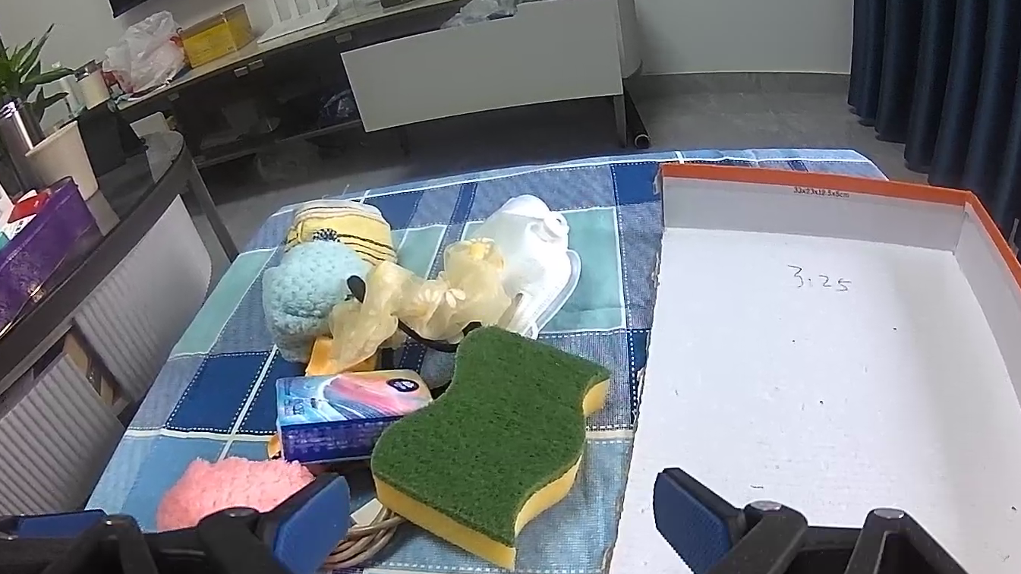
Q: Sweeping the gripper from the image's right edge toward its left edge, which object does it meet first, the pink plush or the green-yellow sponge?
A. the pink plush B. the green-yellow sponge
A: B
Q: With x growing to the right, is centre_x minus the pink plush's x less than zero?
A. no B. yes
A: A
